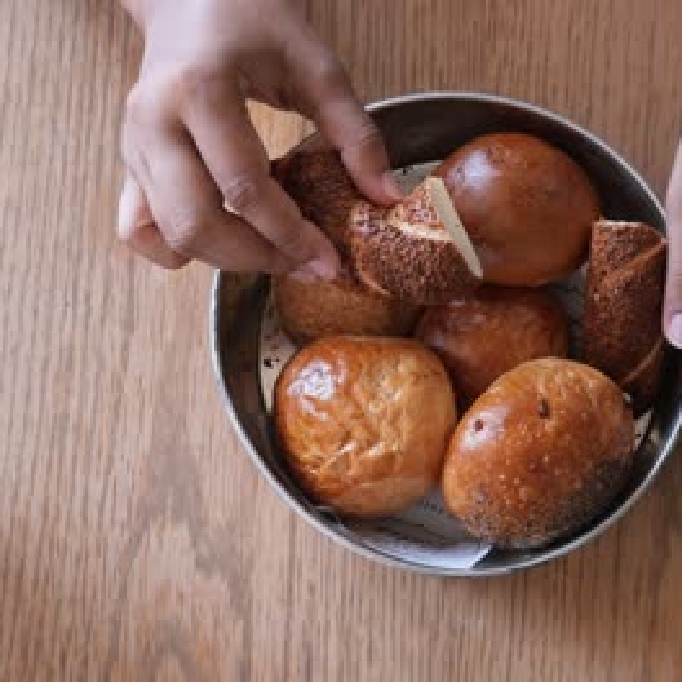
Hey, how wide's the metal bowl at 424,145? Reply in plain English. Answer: The real width of the metal bowl at 424,145 is roughly 9.6 in.
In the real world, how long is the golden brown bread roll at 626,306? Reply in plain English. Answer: The span of the golden brown bread roll at 626,306 along its longest direction is 3.6 in.
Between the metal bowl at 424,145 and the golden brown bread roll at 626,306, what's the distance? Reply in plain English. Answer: The distance of the metal bowl at 424,145 from the golden brown bread roll at 626,306 is about 5.6 in.
